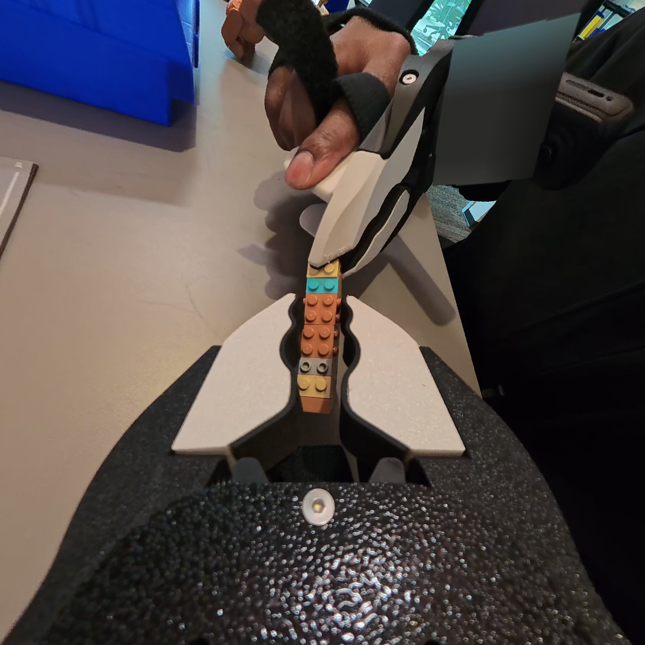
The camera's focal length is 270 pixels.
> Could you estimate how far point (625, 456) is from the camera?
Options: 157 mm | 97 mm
157 mm
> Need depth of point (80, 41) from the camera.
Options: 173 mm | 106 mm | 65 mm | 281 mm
173 mm
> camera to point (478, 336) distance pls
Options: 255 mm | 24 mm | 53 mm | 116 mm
255 mm
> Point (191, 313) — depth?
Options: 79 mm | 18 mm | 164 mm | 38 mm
164 mm
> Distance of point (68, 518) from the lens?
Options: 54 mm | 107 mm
107 mm
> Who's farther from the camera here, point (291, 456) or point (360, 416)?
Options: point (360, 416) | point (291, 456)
point (291, 456)
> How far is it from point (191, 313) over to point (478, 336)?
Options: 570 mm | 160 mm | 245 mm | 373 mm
245 mm
